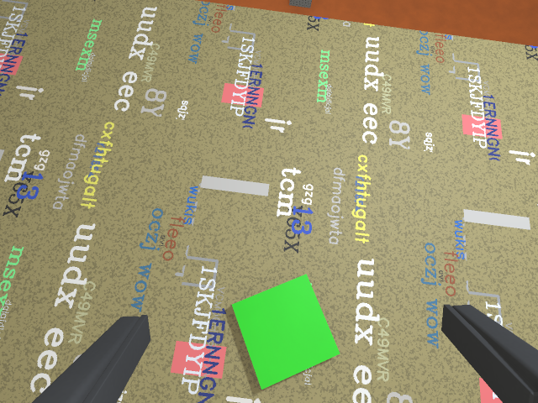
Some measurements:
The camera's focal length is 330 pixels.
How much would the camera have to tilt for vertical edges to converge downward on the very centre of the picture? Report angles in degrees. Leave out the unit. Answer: 18
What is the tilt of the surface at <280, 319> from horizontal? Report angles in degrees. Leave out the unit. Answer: 0
